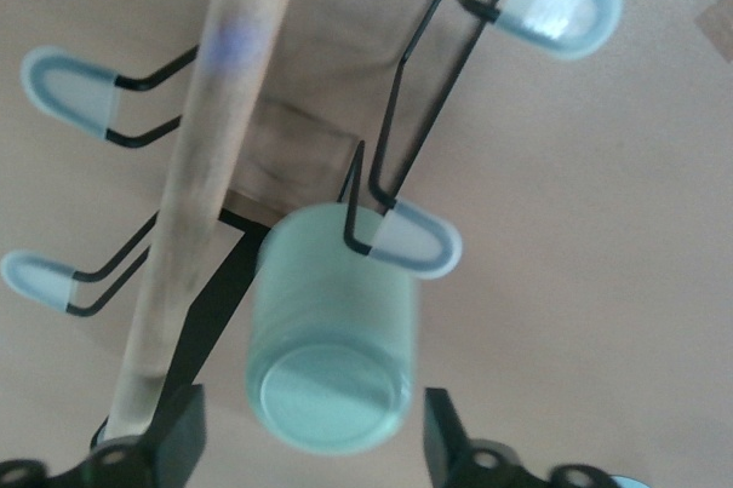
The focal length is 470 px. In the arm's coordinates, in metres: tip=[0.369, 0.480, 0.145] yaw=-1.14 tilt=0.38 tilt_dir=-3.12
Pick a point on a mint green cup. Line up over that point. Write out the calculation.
Mint green cup: at (330, 369)
Spot straight below the gripper: (318, 401)
Error right in the picture ≈ 0.004 m
Error up in the picture ≈ 0.014 m
Picture right, in the arm's axes = (cos(yaw), sin(yaw)) = (cos(-1.14), sin(-1.14)) = (0.418, -0.909)
Picture up, in the arm's axes = (-sin(yaw), cos(yaw)) = (0.909, 0.418)
Move = error right * picture right + error up * picture up = 0.004 * (0.418, -0.909) + 0.014 * (0.909, 0.418) = (0.014, 0.002) m
Goal = tip + move = (0.369, 0.480) + (0.014, 0.002) = (0.383, 0.482) m
Length of the move = sqrt(0.014^2 + 0.002^2) = 0.014 m
Lined up before moving (within 0.02 m)? 0.014 < 0.02, so yes
